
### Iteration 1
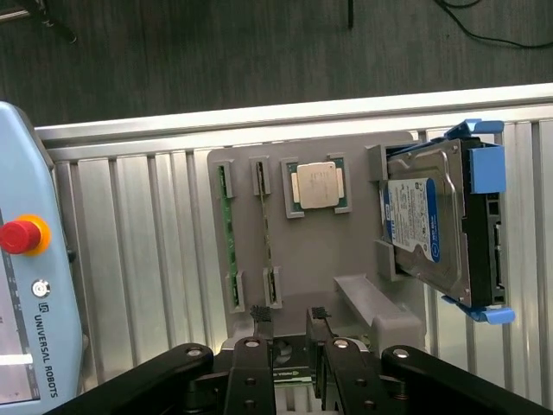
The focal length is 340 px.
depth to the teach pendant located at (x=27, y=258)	305 millimetres
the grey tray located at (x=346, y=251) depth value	346 millimetres
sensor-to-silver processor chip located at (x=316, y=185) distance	328 millimetres

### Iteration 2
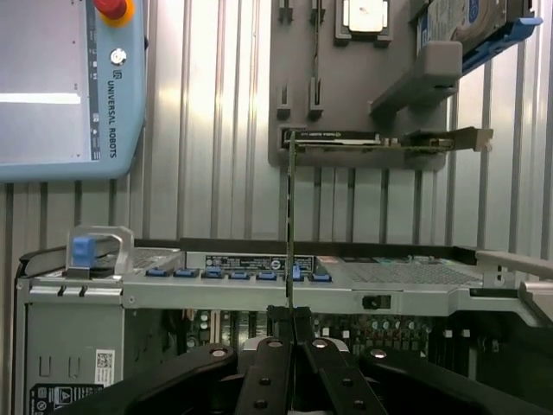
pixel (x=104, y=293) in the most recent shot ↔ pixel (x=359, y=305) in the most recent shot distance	173 millimetres
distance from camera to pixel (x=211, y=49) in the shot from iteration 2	394 millimetres

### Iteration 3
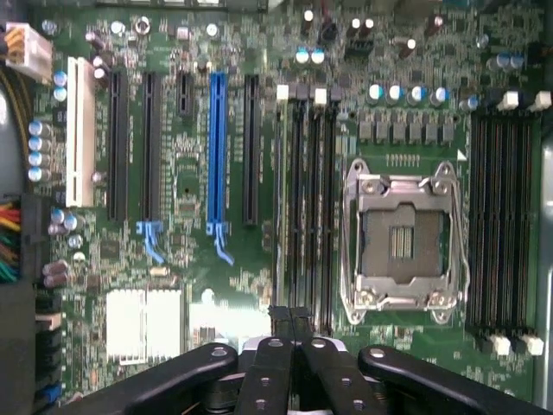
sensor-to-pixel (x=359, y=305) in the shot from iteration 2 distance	232 millimetres
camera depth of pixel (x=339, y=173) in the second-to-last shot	400 millimetres
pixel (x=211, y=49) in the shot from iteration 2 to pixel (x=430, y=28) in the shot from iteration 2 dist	241 millimetres
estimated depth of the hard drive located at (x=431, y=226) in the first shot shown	236 millimetres
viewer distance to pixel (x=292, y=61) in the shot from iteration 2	387 millimetres
